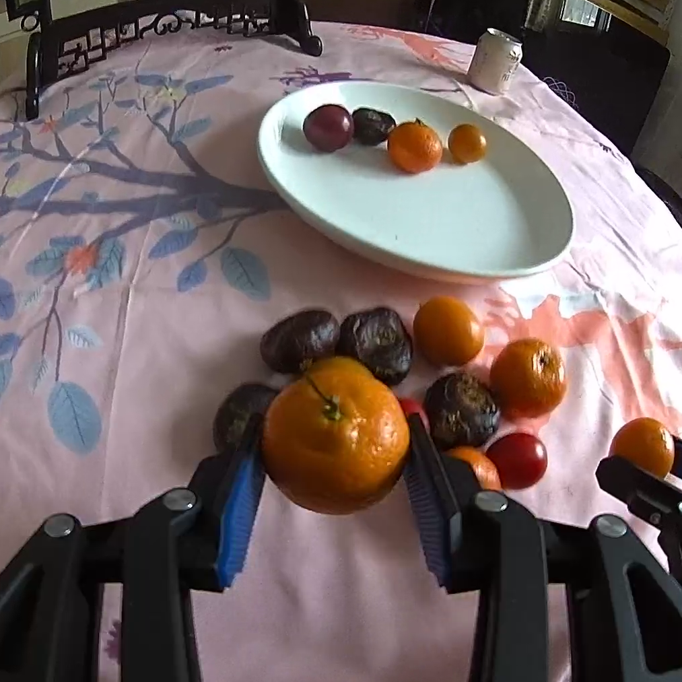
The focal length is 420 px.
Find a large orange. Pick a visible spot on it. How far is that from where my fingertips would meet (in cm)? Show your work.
Where the fingertips would meet: at (333, 425), depth: about 13.1 cm
Large orange: at (334, 431), depth: about 9.6 cm
Ahead = object depth - fingertip depth = 9.6 - 13.1 = -3.5 cm
Right of the fingertips: about 0.1 cm
Down from the fingertips: about -0.7 cm
Straight-line distance = sqrt(ahead^2 + right^2 + down^2) = sqrt((-3.5)^2 + 0.1^2 + (-0.7)^2) = 3.6 cm
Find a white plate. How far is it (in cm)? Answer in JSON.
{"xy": [492, 219], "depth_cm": 30.5}
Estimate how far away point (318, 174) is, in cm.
29.8
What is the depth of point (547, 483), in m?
0.191
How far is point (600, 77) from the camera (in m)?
1.052
